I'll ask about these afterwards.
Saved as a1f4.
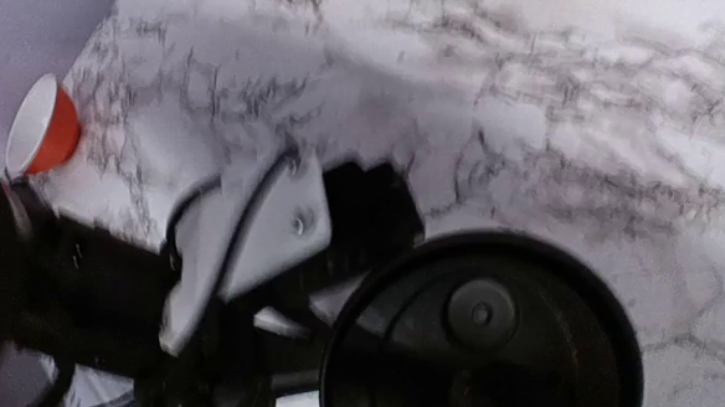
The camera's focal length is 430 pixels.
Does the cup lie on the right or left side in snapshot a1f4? left
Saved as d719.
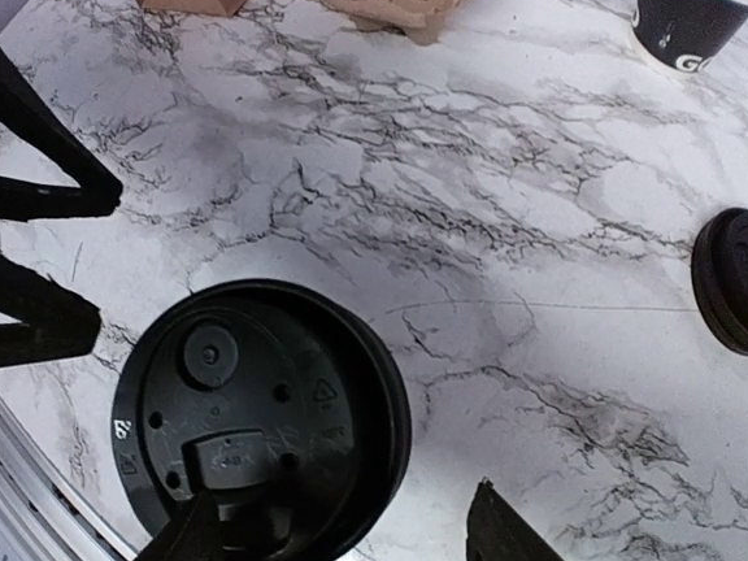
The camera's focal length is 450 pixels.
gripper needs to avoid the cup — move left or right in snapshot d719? left
